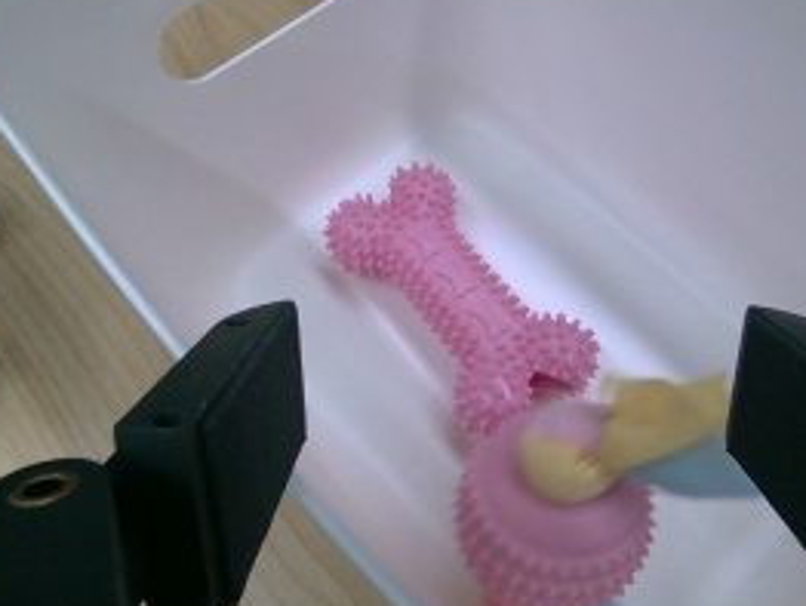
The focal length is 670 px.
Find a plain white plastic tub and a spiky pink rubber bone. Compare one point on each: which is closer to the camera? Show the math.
Plain white plastic tub: pixel (792, 133), depth: about 21.2 cm
Spiky pink rubber bone: pixel (524, 352), depth: about 23.9 cm
Compare the depths: 21.2 < 23.9
Closer to the camera: plain white plastic tub
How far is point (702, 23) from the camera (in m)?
0.211
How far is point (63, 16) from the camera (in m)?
0.170
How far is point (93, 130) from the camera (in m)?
0.194
